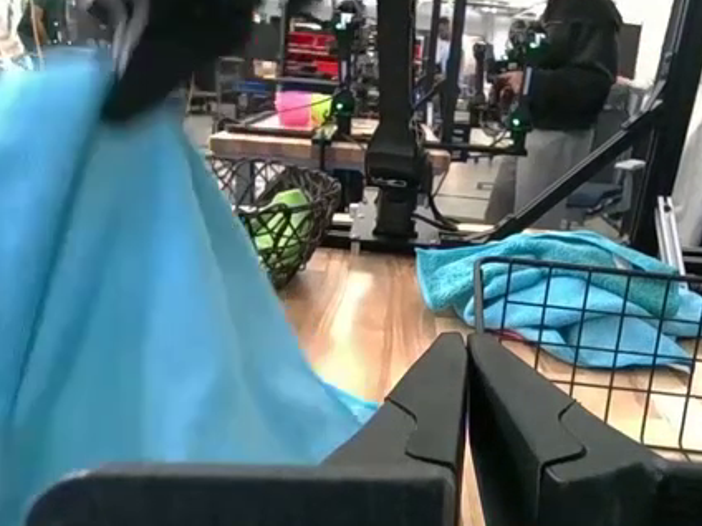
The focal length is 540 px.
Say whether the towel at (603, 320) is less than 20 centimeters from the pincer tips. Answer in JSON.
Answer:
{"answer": false}
